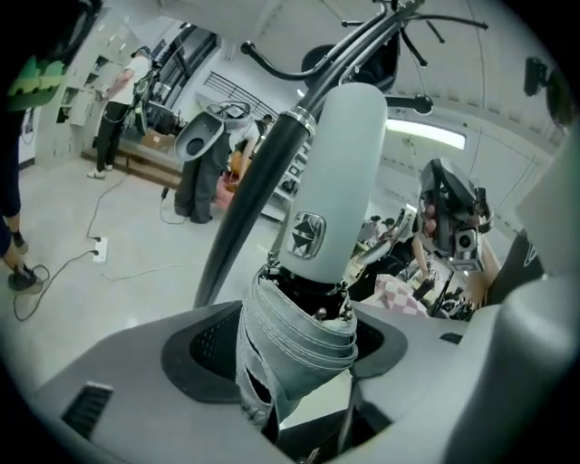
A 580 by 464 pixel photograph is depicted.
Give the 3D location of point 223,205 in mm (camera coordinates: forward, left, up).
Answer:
(1552, 799, 345)

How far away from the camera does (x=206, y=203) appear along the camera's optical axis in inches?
49.32

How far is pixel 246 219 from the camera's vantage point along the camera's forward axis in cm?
19.9

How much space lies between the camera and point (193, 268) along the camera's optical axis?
2.975 feet

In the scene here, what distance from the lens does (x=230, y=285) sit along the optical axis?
101.4 cm

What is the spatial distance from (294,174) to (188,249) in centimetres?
219.9

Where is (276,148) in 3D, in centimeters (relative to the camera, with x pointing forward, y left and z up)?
(15.9, 1.6, 11.0)

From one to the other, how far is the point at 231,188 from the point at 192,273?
1.057 m

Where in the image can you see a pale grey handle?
(336, 172)

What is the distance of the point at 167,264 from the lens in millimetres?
796

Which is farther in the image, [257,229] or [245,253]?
[257,229]

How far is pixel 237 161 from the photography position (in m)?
1.396

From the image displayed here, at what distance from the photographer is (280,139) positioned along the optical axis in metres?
0.154

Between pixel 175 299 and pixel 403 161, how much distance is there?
407.9 centimetres

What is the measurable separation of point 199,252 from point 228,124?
3.591 ft

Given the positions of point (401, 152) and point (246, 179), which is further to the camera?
point (401, 152)

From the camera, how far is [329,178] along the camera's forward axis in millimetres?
78
